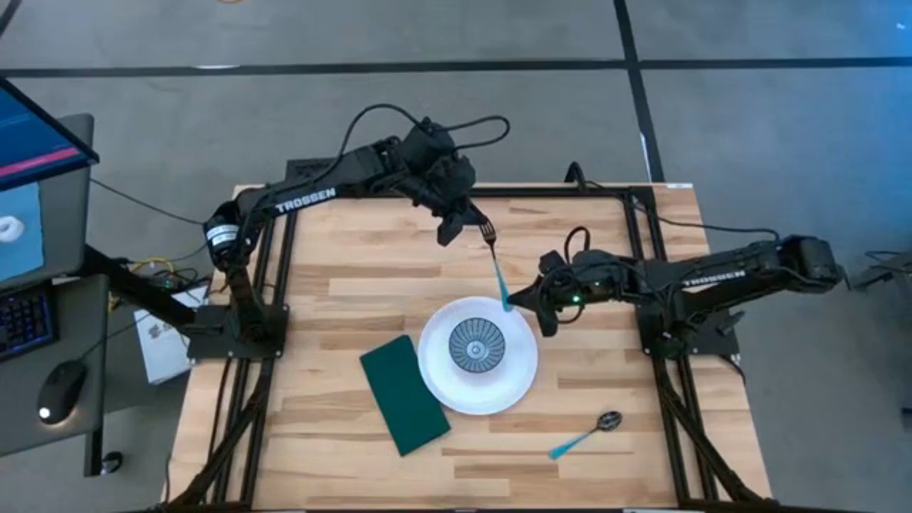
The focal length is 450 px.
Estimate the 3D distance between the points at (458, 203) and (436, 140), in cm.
12.9
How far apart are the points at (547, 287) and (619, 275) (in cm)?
14.3
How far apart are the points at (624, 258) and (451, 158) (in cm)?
35.3
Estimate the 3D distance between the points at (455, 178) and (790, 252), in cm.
55.2
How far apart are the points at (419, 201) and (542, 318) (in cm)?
29.6
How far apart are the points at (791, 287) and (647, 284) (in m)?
0.206
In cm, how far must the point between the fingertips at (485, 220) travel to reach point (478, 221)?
1.7
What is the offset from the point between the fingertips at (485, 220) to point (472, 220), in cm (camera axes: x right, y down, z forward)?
-2.5, 0.1, -1.7
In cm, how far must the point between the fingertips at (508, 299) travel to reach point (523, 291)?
3.7
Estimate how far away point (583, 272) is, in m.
0.753
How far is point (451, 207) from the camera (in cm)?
81.3
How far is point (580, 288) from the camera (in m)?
0.822
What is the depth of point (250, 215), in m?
0.662
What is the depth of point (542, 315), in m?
0.785
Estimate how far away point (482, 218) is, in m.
0.857
